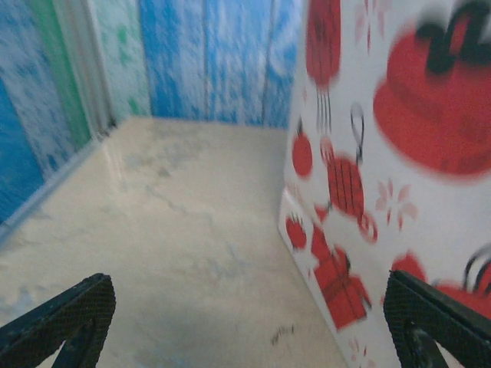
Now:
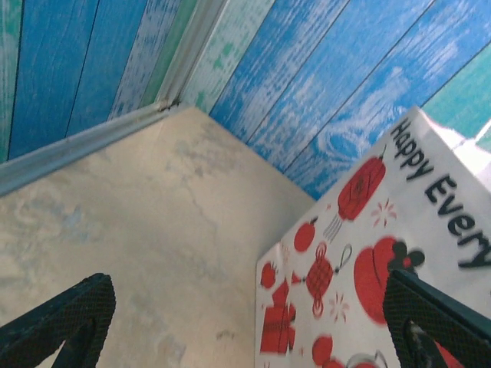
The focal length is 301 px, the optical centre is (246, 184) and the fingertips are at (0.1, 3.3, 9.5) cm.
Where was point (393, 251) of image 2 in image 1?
[422, 41]
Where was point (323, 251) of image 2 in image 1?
[329, 151]
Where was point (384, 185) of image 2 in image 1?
out of view
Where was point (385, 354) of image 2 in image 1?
out of view
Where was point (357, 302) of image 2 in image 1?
[415, 172]
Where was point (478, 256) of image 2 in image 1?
out of view
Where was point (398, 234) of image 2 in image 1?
[412, 14]
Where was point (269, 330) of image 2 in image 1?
[332, 295]
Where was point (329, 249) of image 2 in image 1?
[334, 140]
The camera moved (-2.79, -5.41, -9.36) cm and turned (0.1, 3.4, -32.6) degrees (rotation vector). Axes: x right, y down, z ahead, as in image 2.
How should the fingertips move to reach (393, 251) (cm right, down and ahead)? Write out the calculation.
Match in image 1: (422, 41)
Lens distortion: small
Without the rotation = (422, 41) rotated by (-0.1, -3.4, 32.6) degrees = (446, 155)
Shift in y = 155 - 251 = -96 px
Pixels from centre = 155 - 184 = -29 px
Depth = (focal length · move down - pixels from centre · move ahead) / shift = (301 · (-5.41) - (-29) · (-9.36)) / (-96) = (-1628.41 - 271.44) / (-96) = -1899.85 / (-96) = 19.8 cm
Right of the camera = (x - centre x) · depth / focal length = (393 - 246) · 19.8 / 301 = 9.7 cm
Down from the camera = (y - centre y) · depth / focal length = (251 - 184) · 19.8 / 301 = 4.4 cm
From the fingertips = (right, down, depth) - fingertips = (9.7, 4.4, 19.8) - (0.1, 3.3, 9.5) = (9.6, 1.1, 10.3) cm
Between the fingers? no
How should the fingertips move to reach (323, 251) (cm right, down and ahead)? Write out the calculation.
Match in image 1: (329, 151)
Lens distortion: small
Without the rotation = (329, 151) rotated by (-0.1, -3.4, 32.6) degrees = (315, 196)
Shift in y = 196 - 251 = -55 px
Pixels from centre = 196 - 184 = 12 px
Depth = (focal length · move down - pixels from centre · move ahead) / shift = (301 · (-5.41) - 12 · (-9.36)) / (-55) = (-1628.41 - (-112.32)) / (-55) = -1516.09 / (-55) = 27.6 cm
Right of the camera = (x - centre x) · depth / focal length = (323 - 246) · 27.6 / 301 = 7.1 cm
Down from the camera = (y - centre y) · depth / focal length = (251 - 184) · 27.6 / 301 = 6.1 cm
From the fingertips = (right, down, depth) - fingertips = (7.1, 6.1, 27.6) - (0.1, 3.3, 9.5) = (7.0, 2.8, 18.1) cm
Between the fingers? no
